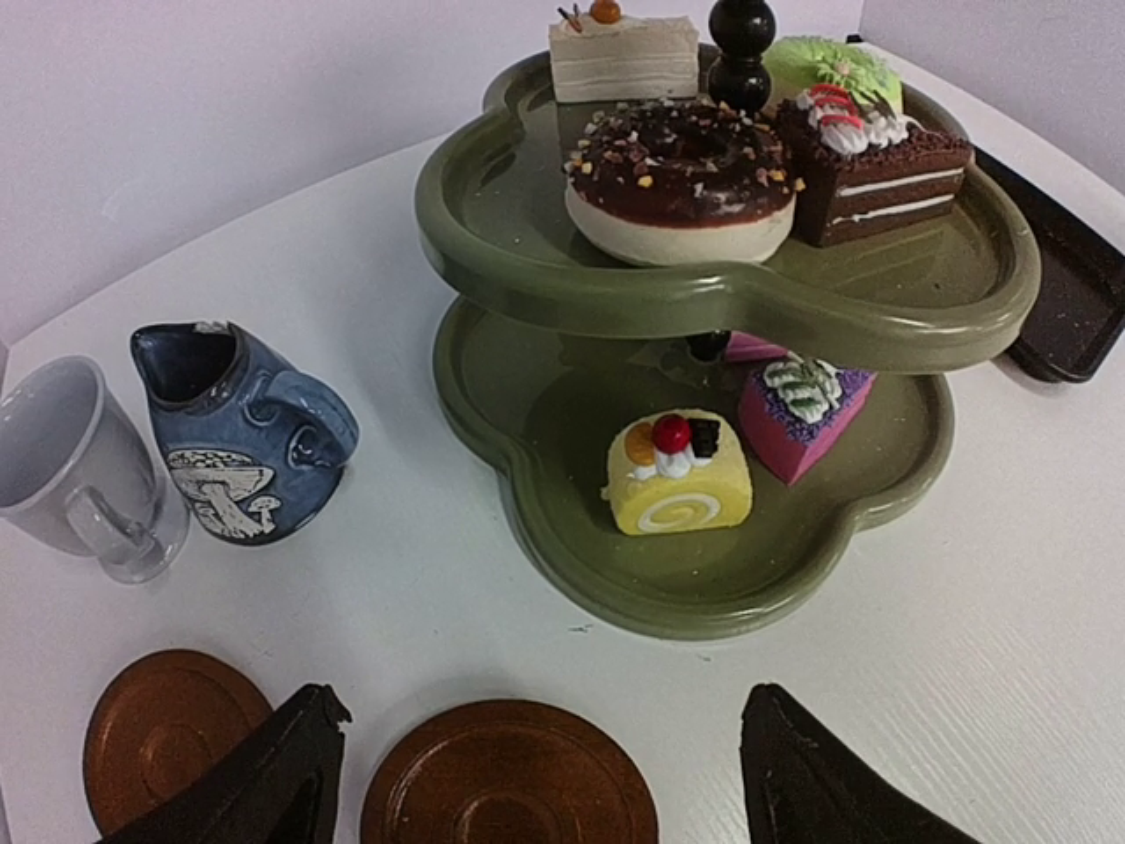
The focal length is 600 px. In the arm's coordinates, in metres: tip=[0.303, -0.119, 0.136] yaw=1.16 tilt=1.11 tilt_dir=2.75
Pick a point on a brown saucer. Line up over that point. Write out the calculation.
Brown saucer: at (507, 776)
Spot straight below the gripper: (563, 773)
Gap right in the picture: about -0.021 m
Gap up in the picture: about -0.002 m
Picture right, in the arm's axes = (cos(yaw), sin(yaw)) = (cos(1.16), sin(1.16)) = (0.399, 0.917)
Picture up, in the arm's axes = (-sin(yaw), cos(yaw)) = (-0.917, 0.399)
Move = gap right * picture right + gap up * picture up = -0.021 * (0.399, 0.917) + (-0.002) * (-0.917, 0.399) = (-0.007, -0.020) m
Goal = tip + move = (0.303, -0.119) + (-0.007, -0.020) = (0.296, -0.139) m
Length of the move = sqrt((-0.007)^2 + (-0.020)^2) = 0.021 m
Lined up already (within 0.02 m)? 0.021 >= 0.02, so no
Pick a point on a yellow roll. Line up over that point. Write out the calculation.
Yellow roll: at (677, 475)
Spot straight below the gripper: (563, 773)
Gap right in the picture: about 0.045 m
Gap up in the picture: about 0.102 m
Picture right, in the arm's axes = (cos(yaw), sin(yaw)) = (cos(1.16), sin(1.16)) = (0.399, 0.917)
Picture up, in the arm's axes = (-sin(yaw), cos(yaw)) = (-0.917, 0.399)
Move = gap right * picture right + gap up * picture up = 0.045 * (0.399, 0.917) + 0.102 * (-0.917, 0.399) = (-0.076, 0.082) m
Goal = tip + move = (0.303, -0.119) + (-0.076, 0.082) = (0.227, -0.037) m
Length of the move = sqrt((-0.076)^2 + 0.082^2) = 0.112 m
Lined up already (within 0.02 m)? 0.112 >= 0.02, so no
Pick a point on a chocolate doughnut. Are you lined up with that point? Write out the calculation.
Chocolate doughnut: at (682, 173)
Spot straight below the gripper: (563, 773)
Gap right in the picture: about 0.037 m
Gap up in the picture: about 0.120 m
Picture right, in the arm's axes = (cos(yaw), sin(yaw)) = (cos(1.16), sin(1.16)) = (0.399, 0.917)
Picture up, in the arm's axes = (-sin(yaw), cos(yaw)) = (-0.917, 0.399)
Move = gap right * picture right + gap up * picture up = 0.037 * (0.399, 0.917) + 0.120 * (-0.917, 0.399) = (-0.095, 0.082) m
Goal = tip + move = (0.303, -0.119) + (-0.095, 0.082) = (0.208, -0.037) m
Length of the move = sqrt((-0.095)^2 + 0.082^2) = 0.125 m
Lined up (within 0.02 m)? 0.125 >= 0.02, so no
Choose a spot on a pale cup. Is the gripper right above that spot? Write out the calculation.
Pale cup: at (71, 461)
Spot straight below the gripper: (563, 773)
Gap right in the picture: about -0.189 m
Gap up in the picture: about 0.083 m
Picture right, in the arm's axes = (cos(yaw), sin(yaw)) = (cos(1.16), sin(1.16)) = (0.399, 0.917)
Picture up, in the arm's axes = (-sin(yaw), cos(yaw)) = (-0.917, 0.399)
Move = gap right * picture right + gap up * picture up = -0.189 * (0.399, 0.917) + 0.083 * (-0.917, 0.399) = (-0.152, -0.140) m
Goal = tip + move = (0.303, -0.119) + (-0.152, -0.140) = (0.151, -0.259) m
Length of the move = sqrt((-0.152)^2 + (-0.140)^2) = 0.207 m
Lined up (within 0.02 m)? 0.207 >= 0.02, so no
